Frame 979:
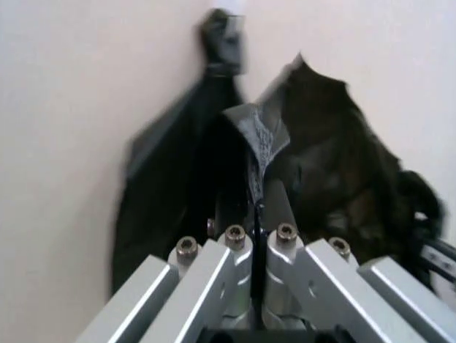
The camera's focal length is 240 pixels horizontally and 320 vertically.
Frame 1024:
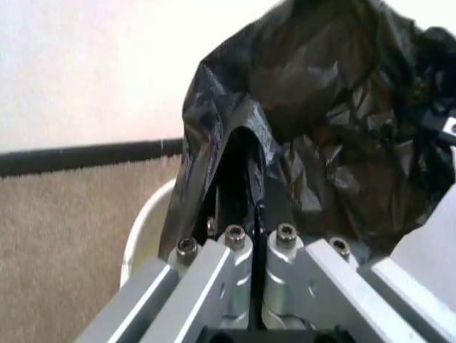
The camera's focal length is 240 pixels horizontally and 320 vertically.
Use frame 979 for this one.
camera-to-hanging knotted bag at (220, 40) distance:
33.6 cm
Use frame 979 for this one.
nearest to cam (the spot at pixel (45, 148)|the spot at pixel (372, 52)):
The spot at pixel (45, 148)
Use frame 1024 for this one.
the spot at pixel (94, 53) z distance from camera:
41.8 cm
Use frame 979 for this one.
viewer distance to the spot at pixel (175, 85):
34.4 cm
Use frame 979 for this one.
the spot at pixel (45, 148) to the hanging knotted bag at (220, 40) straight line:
25.5 cm
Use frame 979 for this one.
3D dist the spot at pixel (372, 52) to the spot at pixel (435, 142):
41.2 cm
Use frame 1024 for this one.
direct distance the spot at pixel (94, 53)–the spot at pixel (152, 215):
27.3 cm
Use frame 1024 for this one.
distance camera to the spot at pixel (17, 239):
43.2 cm
